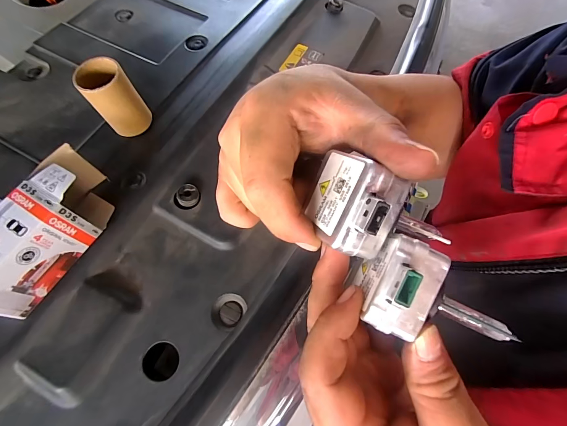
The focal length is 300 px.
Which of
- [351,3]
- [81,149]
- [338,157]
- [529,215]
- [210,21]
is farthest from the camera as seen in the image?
[351,3]

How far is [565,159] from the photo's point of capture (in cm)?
18.7

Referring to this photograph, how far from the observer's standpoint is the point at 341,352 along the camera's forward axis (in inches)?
4.95

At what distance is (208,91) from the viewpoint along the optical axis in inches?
13.87

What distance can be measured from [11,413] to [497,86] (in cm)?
47.9

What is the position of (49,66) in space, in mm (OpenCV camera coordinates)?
(-292, -182, 369)

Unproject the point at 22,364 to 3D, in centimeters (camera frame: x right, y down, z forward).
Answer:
(-21.0, 12.1, 23.8)

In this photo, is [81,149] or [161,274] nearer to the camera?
[161,274]

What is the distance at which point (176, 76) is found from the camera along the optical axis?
1.182 feet

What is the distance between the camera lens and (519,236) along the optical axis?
19.7 cm

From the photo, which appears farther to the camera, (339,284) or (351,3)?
(351,3)

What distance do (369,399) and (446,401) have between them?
31 mm

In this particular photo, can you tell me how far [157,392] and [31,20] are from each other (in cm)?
52.9

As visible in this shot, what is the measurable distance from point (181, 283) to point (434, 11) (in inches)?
20.05

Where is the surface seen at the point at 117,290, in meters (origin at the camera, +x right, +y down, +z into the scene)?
(-0.150, 0.070, 0.268)

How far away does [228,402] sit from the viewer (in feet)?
0.790

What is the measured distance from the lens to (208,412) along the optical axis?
0.233 metres

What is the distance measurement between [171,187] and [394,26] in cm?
40.7

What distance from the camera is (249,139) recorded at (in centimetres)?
13.4

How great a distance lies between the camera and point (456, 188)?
0.878 ft

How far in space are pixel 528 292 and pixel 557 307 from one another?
1.8 centimetres

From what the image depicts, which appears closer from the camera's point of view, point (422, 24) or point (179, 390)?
point (179, 390)

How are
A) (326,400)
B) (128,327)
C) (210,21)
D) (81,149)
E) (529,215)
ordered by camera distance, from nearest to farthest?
1. (326,400)
2. (529,215)
3. (128,327)
4. (81,149)
5. (210,21)
